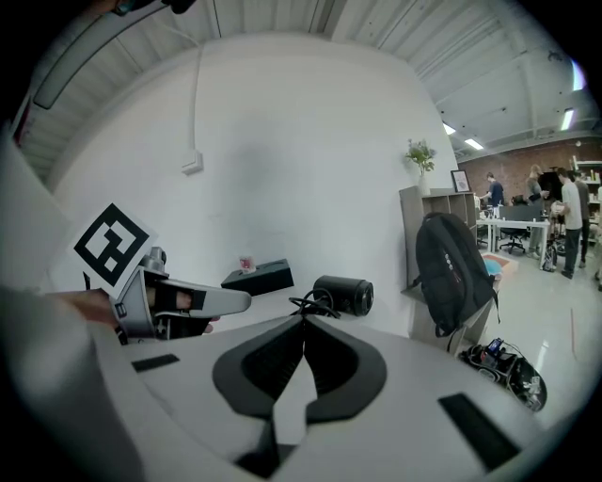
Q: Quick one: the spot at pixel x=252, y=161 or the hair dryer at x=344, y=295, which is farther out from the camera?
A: The spot at pixel x=252, y=161 is further.
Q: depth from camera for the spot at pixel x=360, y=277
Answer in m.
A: It's about 0.691 m away.
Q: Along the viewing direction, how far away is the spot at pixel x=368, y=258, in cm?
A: Its depth is about 68.9 cm.
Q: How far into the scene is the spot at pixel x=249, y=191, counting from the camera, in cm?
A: I'd say 56.0 cm.
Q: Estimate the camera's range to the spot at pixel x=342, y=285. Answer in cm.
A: The camera is 26.2 cm from the spot at pixel x=342, y=285.
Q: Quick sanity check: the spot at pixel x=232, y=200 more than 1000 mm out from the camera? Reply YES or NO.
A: NO.
